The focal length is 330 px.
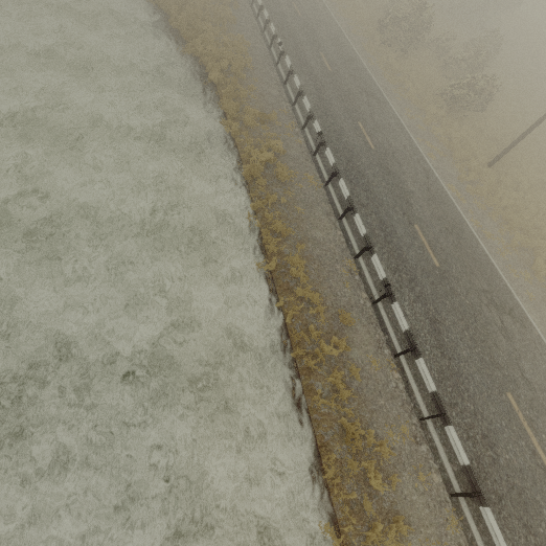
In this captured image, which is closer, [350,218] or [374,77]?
[350,218]

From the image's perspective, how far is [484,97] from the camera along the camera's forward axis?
2531 centimetres

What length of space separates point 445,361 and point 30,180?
1636cm

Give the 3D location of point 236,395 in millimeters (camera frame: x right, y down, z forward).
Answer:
(-1123, 3697, 10230)

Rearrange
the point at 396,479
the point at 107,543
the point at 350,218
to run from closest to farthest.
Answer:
the point at 107,543 → the point at 396,479 → the point at 350,218

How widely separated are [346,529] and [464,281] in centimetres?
1069

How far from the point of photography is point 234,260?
12.6 metres

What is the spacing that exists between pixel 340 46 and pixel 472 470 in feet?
85.7

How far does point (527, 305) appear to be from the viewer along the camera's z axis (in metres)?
15.8

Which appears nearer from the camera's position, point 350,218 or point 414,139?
point 350,218

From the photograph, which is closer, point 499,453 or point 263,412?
point 263,412

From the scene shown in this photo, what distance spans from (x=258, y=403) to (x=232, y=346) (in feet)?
6.17

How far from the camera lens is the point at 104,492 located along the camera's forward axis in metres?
8.08

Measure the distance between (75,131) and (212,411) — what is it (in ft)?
41.3

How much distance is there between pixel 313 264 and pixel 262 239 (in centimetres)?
222

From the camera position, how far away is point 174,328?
34.9 ft

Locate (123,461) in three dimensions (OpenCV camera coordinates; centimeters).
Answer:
(-383, 481, 850)

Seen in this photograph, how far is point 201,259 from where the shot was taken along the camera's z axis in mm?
12192

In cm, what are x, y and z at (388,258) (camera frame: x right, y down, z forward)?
(473, -61, 1423)

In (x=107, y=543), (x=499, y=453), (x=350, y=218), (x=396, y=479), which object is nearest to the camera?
(x=107, y=543)

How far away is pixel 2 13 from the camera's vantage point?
51.4ft

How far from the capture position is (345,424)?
33.4 ft

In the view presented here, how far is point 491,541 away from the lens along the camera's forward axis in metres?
9.89
